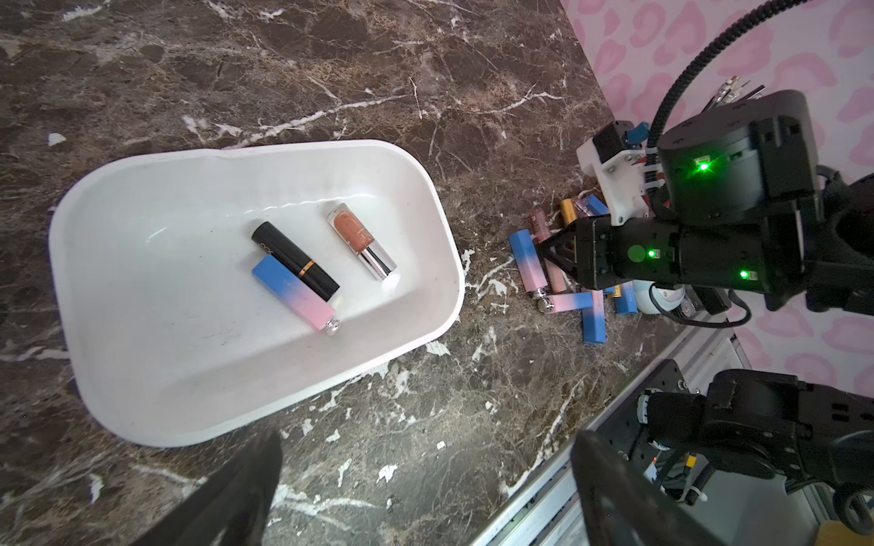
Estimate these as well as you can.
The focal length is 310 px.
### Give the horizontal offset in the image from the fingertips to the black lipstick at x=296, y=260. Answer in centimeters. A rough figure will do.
left: 11 centimeters

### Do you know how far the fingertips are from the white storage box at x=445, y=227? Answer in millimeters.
roughly 195 millimeters

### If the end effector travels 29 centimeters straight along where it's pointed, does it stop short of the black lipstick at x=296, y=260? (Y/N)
N

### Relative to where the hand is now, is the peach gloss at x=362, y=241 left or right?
left

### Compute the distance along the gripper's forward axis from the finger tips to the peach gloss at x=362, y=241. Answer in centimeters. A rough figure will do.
roughly 20 centimeters

